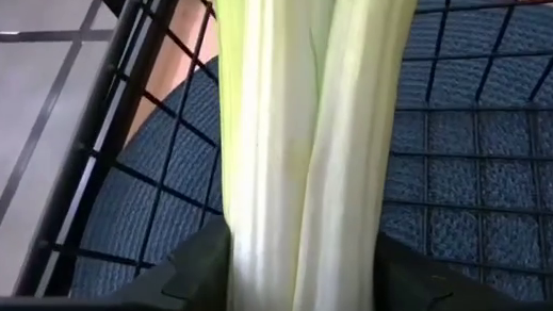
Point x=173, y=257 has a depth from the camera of 2.8 inches.
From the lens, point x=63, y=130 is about 60.2 inches away.
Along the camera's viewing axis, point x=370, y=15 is 3.4 inches out.
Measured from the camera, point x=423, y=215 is 7.2 inches away.
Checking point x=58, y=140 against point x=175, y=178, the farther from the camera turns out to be point x=58, y=140.
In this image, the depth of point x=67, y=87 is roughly 64.7 inches.
